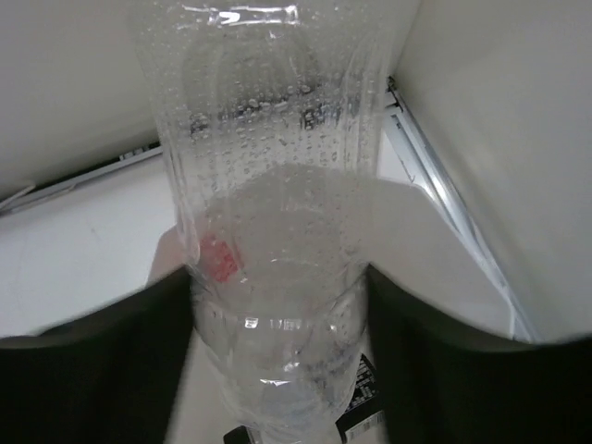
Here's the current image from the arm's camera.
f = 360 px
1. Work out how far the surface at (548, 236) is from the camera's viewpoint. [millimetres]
~417 millimetres.
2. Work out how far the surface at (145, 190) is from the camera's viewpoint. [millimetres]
~521 millimetres.
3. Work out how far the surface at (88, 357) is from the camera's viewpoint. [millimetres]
~67 millimetres.
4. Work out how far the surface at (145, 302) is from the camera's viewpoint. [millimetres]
~99 millimetres.
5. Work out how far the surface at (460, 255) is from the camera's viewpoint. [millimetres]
~211 millimetres.
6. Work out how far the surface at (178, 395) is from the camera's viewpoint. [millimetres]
~120 millimetres.
